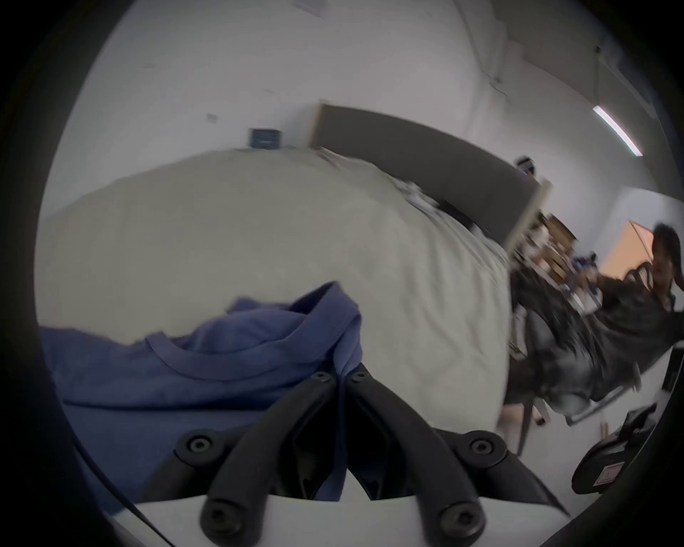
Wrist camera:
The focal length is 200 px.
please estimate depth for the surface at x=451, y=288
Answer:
around 30.5 cm
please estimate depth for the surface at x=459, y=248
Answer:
around 43.0 cm
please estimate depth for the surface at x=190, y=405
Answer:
around 9.1 cm
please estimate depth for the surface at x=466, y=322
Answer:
around 25.6 cm
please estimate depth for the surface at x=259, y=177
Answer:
around 43.2 cm
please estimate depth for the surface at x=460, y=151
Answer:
around 57.2 cm
